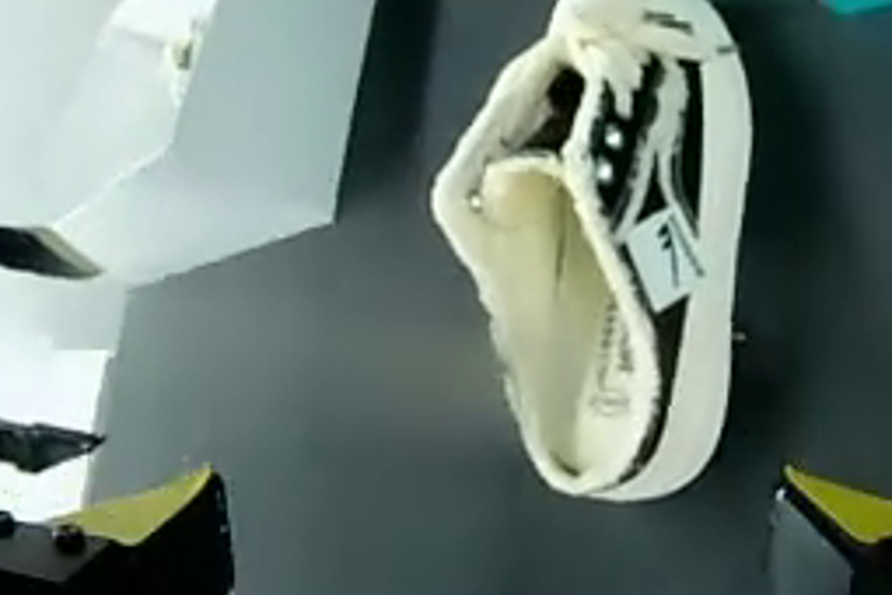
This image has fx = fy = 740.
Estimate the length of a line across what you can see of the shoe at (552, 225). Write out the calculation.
Real size ≈ 13.0 cm
Opposite edges: (436, 215), (739, 242)
Size in the image = √((739 - 436)² + (242 - 215)²) = 304 px
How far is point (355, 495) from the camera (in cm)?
42.1
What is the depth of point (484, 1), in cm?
51.2
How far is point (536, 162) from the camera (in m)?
0.279
